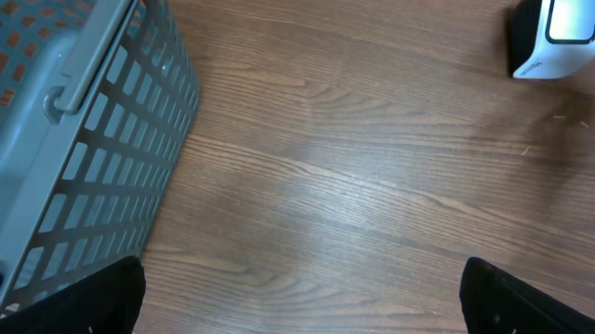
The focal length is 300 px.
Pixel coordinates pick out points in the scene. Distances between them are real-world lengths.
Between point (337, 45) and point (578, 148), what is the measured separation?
400 mm

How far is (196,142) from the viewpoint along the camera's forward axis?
1.460 feet

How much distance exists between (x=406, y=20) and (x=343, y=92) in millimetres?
160

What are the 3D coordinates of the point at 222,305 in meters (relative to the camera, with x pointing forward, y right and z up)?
(0.415, -0.106, -0.191)

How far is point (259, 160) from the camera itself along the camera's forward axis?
1.453 feet

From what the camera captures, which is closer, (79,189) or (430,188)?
(79,189)

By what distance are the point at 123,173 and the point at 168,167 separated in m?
0.122

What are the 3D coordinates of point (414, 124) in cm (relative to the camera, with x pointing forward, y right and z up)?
(45.5, 17.4, 6.5)

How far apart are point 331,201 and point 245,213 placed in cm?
12.4

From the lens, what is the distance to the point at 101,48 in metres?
0.185

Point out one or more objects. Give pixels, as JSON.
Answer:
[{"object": "grey mesh basket", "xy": [93, 139]}]

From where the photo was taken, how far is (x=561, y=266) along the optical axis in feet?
1.413

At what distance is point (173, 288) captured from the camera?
418 mm

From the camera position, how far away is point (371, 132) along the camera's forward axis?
0.452 meters

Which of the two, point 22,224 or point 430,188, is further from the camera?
point 430,188

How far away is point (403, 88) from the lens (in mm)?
463

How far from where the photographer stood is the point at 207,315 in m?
0.413
